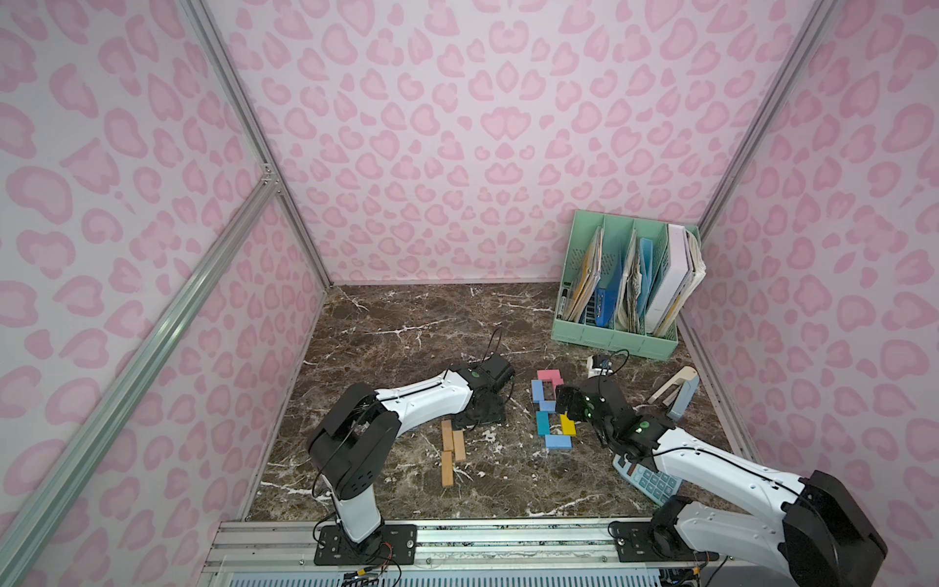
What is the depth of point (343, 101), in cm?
85.3
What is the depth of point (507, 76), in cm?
82.3
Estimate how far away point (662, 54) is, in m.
0.790
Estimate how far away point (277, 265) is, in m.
1.009
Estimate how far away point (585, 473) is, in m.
0.840
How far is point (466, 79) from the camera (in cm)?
82.7
